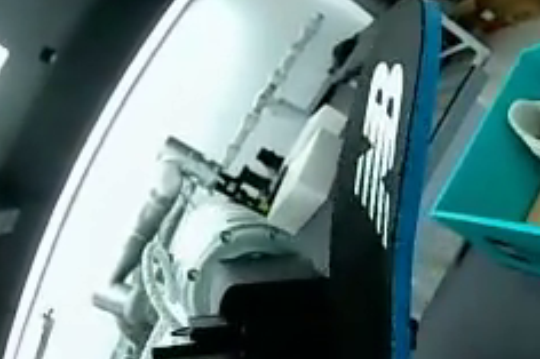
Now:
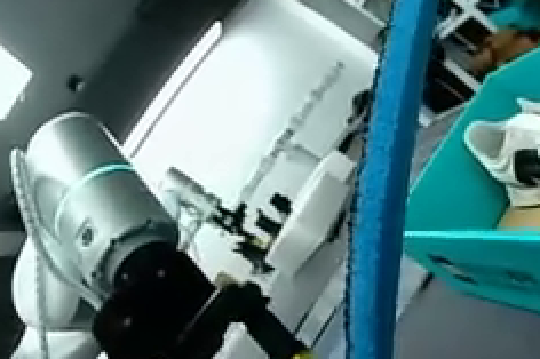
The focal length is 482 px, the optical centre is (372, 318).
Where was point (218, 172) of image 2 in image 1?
[202, 132]
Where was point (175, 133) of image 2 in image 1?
[154, 95]
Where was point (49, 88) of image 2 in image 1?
[23, 62]
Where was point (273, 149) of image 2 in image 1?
[256, 105]
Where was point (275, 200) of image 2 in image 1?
[262, 155]
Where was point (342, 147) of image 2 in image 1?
[326, 98]
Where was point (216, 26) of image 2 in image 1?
out of view
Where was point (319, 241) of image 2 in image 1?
[322, 199]
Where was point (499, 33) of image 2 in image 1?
out of view
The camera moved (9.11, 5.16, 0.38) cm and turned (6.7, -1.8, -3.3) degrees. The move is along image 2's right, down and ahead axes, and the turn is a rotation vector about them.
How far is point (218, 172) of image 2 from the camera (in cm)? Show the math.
In image 1: (202, 132)
Lens distortion: too large to triangulate
Depth ≈ 433.5 cm
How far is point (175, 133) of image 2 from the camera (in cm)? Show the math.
In image 1: (154, 95)
Lens distortion: too large to triangulate
Depth ≈ 420.4 cm
